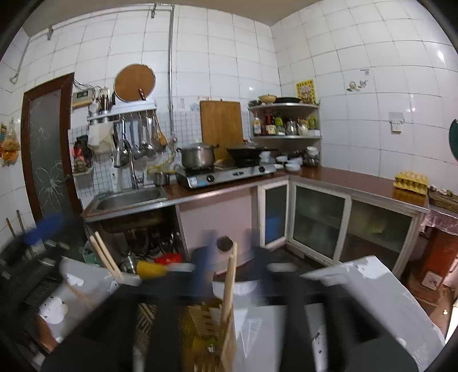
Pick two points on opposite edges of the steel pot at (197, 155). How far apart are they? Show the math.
True span ≈ 17.6 cm
Edges: (197, 143), (197, 168)
Span in pixels = 168 − 143 = 25 px
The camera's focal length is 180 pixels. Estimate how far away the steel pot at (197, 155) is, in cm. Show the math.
Distance from the camera = focal length × true span / span in pixels = 180 × 17.6 / 25 = 126.7 cm
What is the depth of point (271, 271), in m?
0.077
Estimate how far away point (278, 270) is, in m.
0.076
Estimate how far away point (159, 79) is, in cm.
124.3
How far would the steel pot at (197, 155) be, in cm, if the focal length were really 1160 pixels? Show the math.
Distance from the camera = focal length × true span / span in pixels = 1160 × 17.6 / 25 = 816.6 cm
